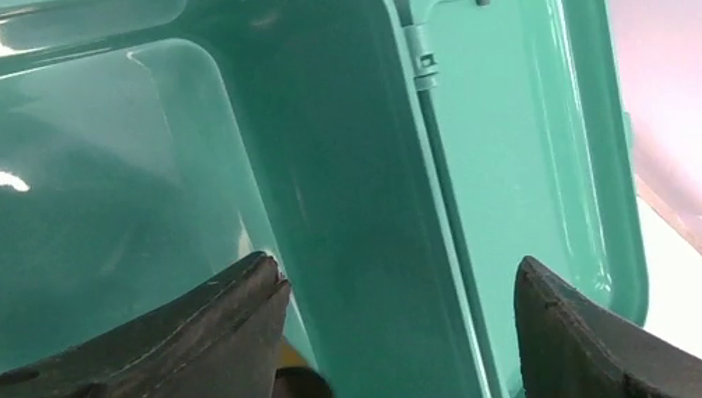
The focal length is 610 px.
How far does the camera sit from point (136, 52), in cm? 25.5 cm.
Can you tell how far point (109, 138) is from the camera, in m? 0.253 m.
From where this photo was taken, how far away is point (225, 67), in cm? 27.2 cm.
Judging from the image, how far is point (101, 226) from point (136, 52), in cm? 7.2 cm.
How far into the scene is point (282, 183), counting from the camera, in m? 0.270 m.
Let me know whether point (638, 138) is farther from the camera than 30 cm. Yes.
